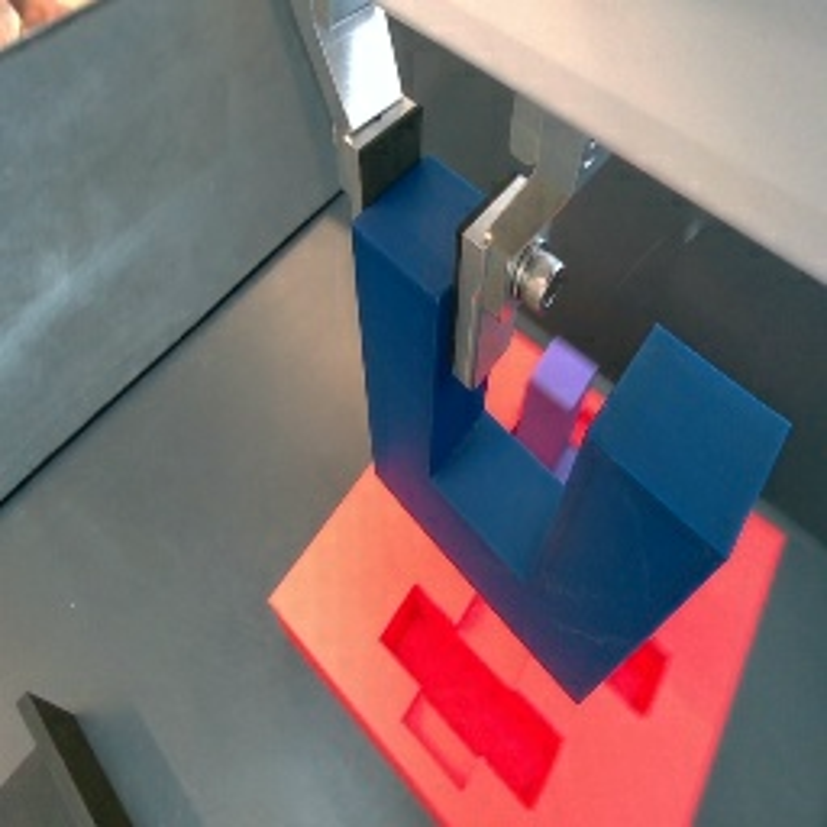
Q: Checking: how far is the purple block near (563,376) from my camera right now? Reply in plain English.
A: From the lens, the purple block near (563,376) is about 11.9 in away.
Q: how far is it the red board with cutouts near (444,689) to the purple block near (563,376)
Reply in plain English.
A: distance from the red board with cutouts near (444,689) to the purple block near (563,376) is roughly 6.5 in
